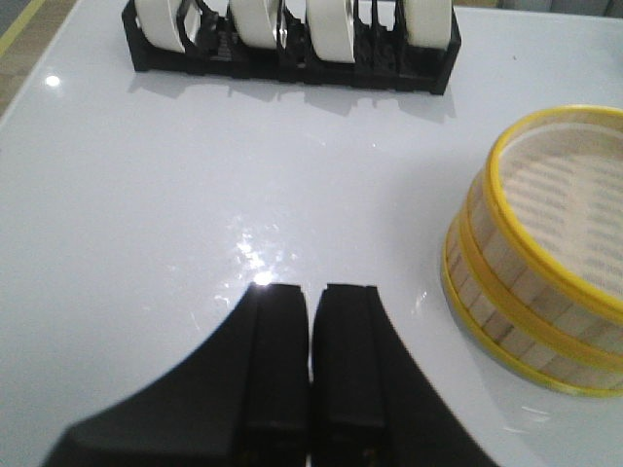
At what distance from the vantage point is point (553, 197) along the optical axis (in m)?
0.404

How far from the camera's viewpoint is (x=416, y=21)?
569mm

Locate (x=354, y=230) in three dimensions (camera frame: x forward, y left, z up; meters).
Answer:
(0.483, -0.043, -0.018)

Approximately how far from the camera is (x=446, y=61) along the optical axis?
59.4 centimetres

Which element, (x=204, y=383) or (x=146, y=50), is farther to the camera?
(x=146, y=50)

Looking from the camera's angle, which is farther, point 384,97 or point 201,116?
point 384,97

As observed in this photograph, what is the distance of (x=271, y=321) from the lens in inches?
3.85

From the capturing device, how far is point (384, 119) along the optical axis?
59.3 cm

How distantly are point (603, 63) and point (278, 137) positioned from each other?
1.629 ft

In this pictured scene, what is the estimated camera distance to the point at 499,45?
709mm

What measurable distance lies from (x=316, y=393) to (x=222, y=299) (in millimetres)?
354

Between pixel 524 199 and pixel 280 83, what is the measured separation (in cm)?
34.9

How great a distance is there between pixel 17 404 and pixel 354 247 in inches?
12.03

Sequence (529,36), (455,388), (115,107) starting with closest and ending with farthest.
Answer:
(455,388) → (115,107) → (529,36)

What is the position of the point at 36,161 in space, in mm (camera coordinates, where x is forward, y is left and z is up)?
(512, 293, 54)

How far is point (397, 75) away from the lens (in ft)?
2.001

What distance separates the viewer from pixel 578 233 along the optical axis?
1.254ft

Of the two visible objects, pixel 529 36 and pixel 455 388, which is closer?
pixel 455 388

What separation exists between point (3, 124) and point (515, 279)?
21.72 inches

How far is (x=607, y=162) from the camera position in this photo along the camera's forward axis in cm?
43.5

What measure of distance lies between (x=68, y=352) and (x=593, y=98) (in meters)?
0.679

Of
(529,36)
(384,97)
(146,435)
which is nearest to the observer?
(146,435)

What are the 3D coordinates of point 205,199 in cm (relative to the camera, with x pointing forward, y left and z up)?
(49.4, 11.0, 1.2)
